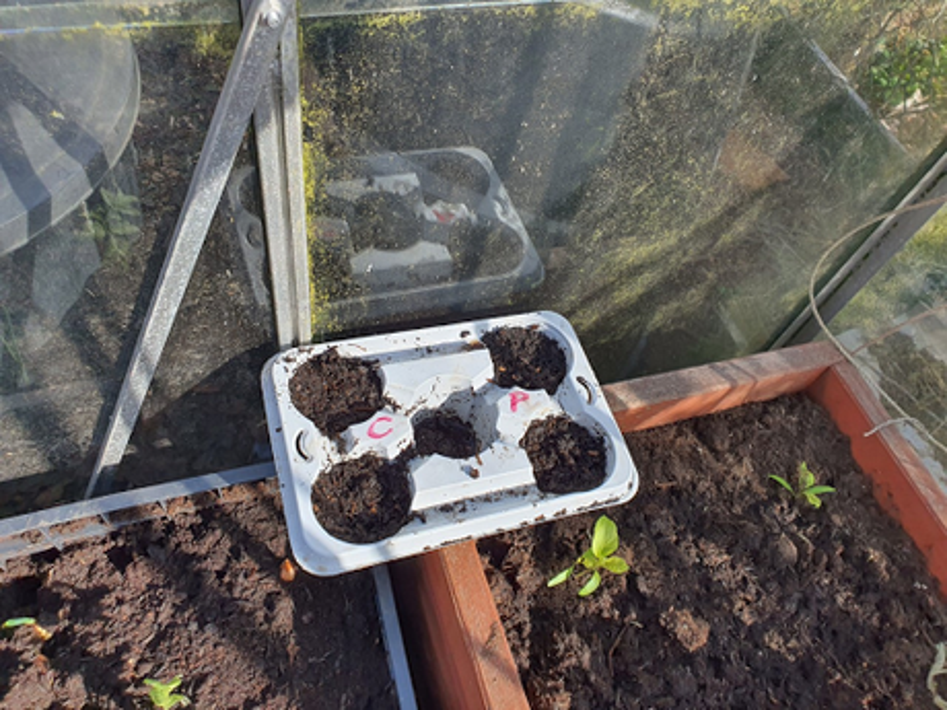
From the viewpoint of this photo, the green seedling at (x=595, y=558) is 0.644 m away.
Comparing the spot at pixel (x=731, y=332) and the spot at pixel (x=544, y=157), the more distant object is the spot at pixel (x=731, y=332).
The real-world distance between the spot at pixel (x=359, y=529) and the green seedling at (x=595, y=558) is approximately 0.178 m.
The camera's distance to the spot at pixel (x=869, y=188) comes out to 0.754 m.
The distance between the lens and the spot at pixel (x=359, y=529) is 0.575 m.
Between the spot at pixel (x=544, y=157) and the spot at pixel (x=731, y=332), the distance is 0.327 m.
